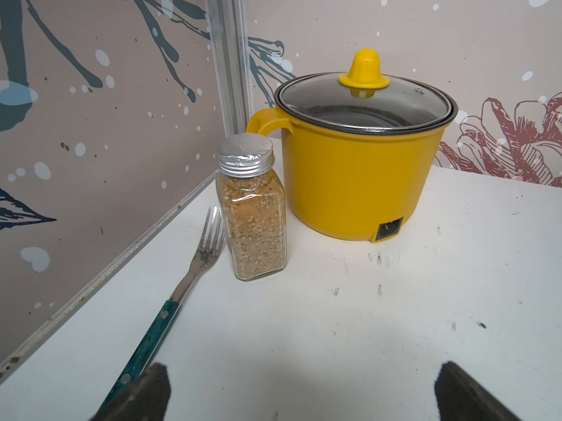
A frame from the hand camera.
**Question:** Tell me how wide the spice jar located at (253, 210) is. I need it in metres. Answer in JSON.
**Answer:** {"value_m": 0.049}

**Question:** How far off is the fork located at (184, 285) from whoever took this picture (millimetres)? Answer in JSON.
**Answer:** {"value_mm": 246}

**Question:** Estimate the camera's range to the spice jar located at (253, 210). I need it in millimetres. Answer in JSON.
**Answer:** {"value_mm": 206}

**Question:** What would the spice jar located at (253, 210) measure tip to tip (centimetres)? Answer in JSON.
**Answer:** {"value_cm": 11.9}

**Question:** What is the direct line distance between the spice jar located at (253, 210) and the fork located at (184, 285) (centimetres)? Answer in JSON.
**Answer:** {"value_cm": 10.1}

